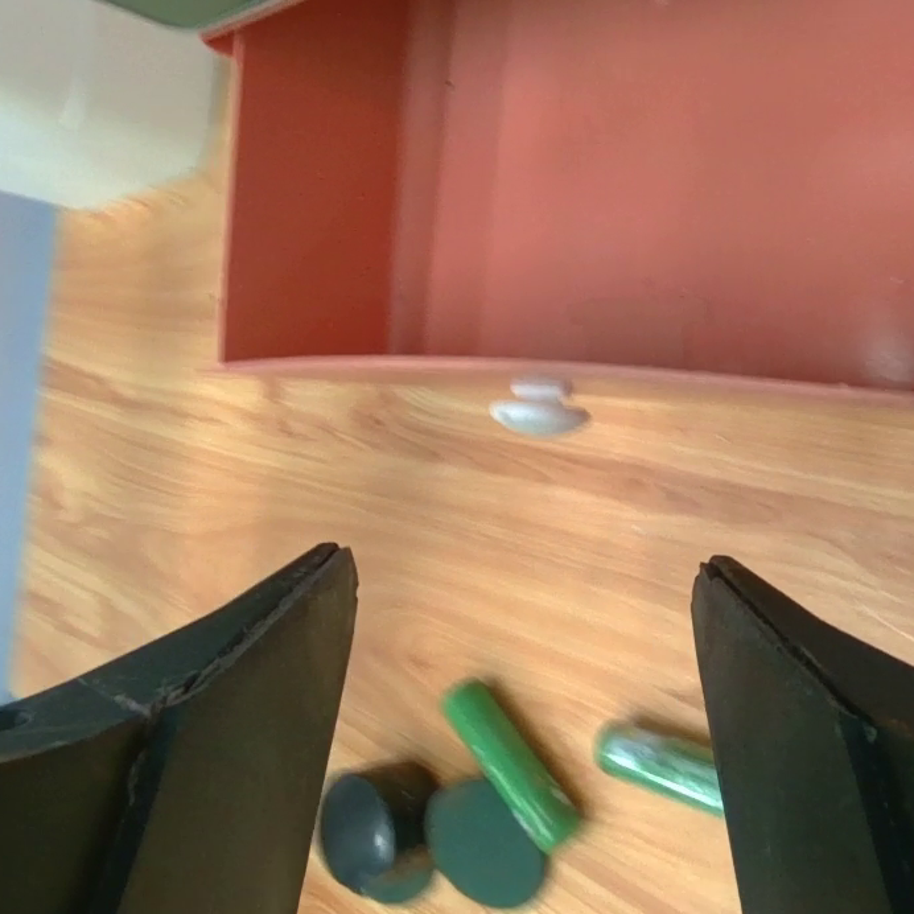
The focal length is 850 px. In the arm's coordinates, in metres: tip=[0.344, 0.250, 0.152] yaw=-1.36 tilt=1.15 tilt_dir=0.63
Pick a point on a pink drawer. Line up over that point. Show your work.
Pink drawer: at (452, 123)
Spot straight below the gripper: (829, 565)
Error right in the image ≈ -0.077 m
Error up in the image ≈ 0.132 m
Image right, in the arm's axes = (cos(yaw), sin(yaw)) = (cos(-1.36), sin(-1.36)) = (0.209, -0.978)
Image up, in the arm's axes = (-sin(yaw), cos(yaw)) = (0.978, 0.209)
Move = error right × image right + error up × image up = -0.077 × (0.209, -0.978) + 0.132 × (0.978, 0.209) = (0.113, 0.103) m
New position = tip + move = (0.344, 0.250) + (0.113, 0.103) = (0.457, 0.353) m
Length of the move = √(0.113² + 0.103²) = 0.153 m
Lined up before moving (within 0.02 m)? 0.153 ≥ 0.02, so no
